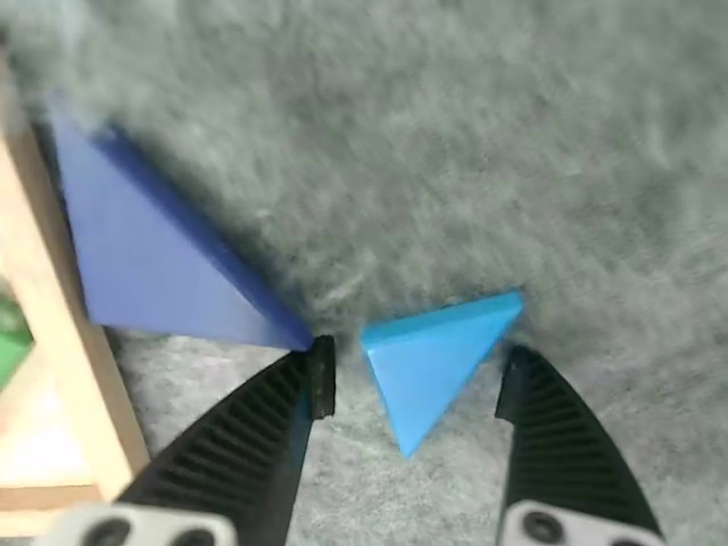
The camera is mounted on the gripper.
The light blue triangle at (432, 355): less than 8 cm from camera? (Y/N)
N
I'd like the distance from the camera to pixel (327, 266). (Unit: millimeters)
113
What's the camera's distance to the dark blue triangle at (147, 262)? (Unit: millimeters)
110
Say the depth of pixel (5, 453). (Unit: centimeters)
13.6
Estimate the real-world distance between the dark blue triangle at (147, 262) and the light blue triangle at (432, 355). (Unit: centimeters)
6.7
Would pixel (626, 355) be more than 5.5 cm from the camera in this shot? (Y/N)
Y
